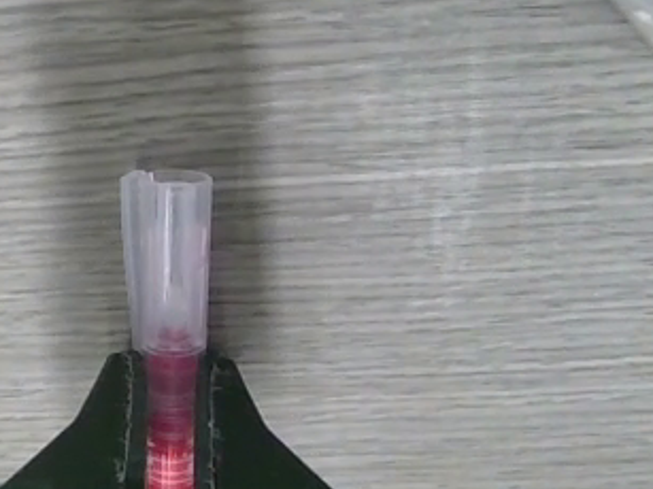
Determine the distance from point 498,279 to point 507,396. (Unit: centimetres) 2.4
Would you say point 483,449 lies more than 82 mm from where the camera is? yes
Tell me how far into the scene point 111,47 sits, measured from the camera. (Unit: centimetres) 12.9
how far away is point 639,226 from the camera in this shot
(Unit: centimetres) 14.9
